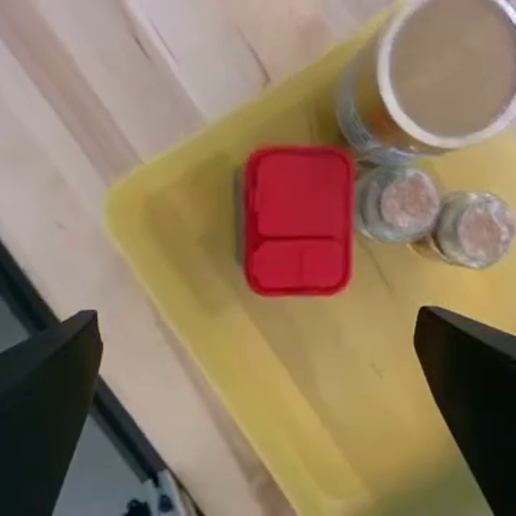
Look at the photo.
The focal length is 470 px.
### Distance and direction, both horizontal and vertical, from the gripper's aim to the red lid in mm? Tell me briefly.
Just 19 mm to the right and 14 mm up.

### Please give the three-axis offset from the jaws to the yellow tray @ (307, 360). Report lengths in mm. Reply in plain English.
40 mm to the right, 109 mm down and 156 mm forward from the fingertips.

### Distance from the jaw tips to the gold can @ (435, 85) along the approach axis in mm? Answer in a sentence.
The gold can @ (435, 85) is 84 mm ahead.

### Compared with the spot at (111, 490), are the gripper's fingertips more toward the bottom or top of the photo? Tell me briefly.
The gripper's fingertips are closer to the top edge than the spot at (111, 490).

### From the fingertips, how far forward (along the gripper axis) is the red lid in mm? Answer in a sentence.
That'd be 101 mm.

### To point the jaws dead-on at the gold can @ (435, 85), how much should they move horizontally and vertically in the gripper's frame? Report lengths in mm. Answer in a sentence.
To line the gripper up with the gold can @ (435, 85) in its own frame, it should move 65 mm to the right and 54 mm up.

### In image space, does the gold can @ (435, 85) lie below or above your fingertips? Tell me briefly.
The gold can @ (435, 85) appears above the fingertips in the frame.

